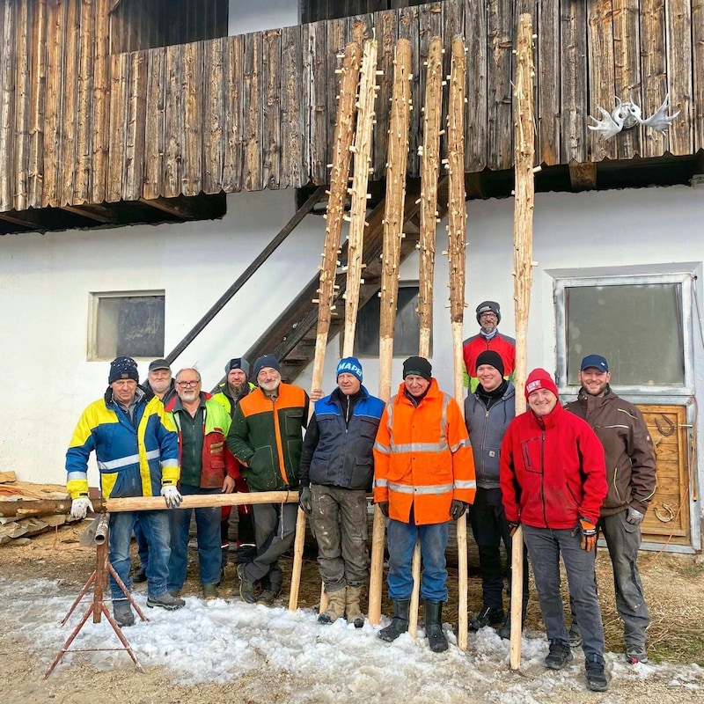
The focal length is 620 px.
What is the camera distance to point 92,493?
14.9 ft

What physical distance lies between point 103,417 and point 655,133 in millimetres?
4968

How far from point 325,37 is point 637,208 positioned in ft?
11.3

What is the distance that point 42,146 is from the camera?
22.9ft

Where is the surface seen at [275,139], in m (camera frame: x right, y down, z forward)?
(-0.76, -2.11, 6.18)

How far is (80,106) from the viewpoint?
22.6 feet

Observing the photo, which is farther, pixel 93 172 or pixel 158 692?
pixel 93 172

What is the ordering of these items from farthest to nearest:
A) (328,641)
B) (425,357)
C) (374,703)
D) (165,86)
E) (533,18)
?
(165,86) → (533,18) → (425,357) → (328,641) → (374,703)

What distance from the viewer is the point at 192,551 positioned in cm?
623

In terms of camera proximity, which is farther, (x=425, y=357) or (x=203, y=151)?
(x=203, y=151)

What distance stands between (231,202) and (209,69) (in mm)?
1430

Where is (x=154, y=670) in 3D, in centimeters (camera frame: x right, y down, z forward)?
(-116, 187, 366)

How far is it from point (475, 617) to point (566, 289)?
11.0ft

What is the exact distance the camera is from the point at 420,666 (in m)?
3.64

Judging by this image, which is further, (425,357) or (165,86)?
(165,86)

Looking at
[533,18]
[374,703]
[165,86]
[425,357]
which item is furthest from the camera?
[165,86]

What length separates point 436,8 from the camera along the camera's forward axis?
18.9 feet

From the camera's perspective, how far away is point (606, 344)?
6113mm

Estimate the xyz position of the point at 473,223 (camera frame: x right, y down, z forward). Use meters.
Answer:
(1.24, -1.32, 6.35)

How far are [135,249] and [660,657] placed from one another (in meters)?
6.63

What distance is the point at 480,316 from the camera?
5.39m

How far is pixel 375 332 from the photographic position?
6762 millimetres

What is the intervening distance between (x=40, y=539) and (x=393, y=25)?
248 inches
